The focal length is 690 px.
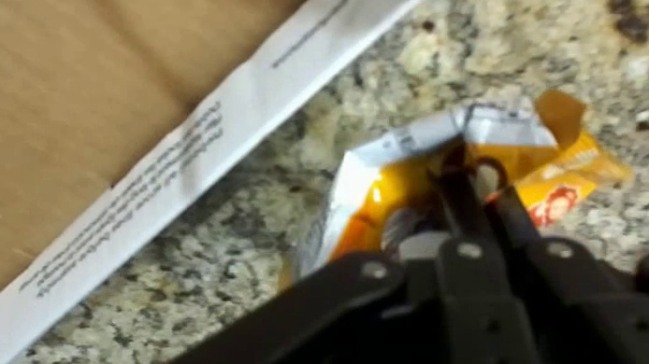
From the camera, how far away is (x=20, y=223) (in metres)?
0.24

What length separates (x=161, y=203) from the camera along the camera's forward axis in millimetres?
201

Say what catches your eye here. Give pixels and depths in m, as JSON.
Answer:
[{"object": "cardboard tray", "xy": [278, 82], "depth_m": 0.189}, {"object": "crumpled snack wrapper", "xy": [400, 189], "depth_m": 0.168}]

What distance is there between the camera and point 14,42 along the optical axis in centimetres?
19.8

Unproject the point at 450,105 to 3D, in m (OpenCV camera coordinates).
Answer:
(0.042, -0.026, 0.227)

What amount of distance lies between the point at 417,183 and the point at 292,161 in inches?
2.97

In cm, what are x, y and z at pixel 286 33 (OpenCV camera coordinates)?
(-1.1, -4.3, 19.9)

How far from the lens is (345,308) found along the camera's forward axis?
0.11 m

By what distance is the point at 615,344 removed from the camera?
3.69 inches

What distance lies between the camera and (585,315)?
0.10 metres

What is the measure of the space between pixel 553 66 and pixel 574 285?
0.12m

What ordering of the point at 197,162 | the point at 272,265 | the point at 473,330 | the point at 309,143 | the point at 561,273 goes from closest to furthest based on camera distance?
the point at 473,330 < the point at 561,273 < the point at 197,162 < the point at 309,143 < the point at 272,265

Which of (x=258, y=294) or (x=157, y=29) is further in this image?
(x=258, y=294)

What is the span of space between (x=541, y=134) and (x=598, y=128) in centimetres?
9.4

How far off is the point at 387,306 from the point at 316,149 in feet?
0.39

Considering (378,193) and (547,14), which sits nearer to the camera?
(378,193)

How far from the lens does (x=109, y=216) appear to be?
0.737 feet

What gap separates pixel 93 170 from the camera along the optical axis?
0.755 feet
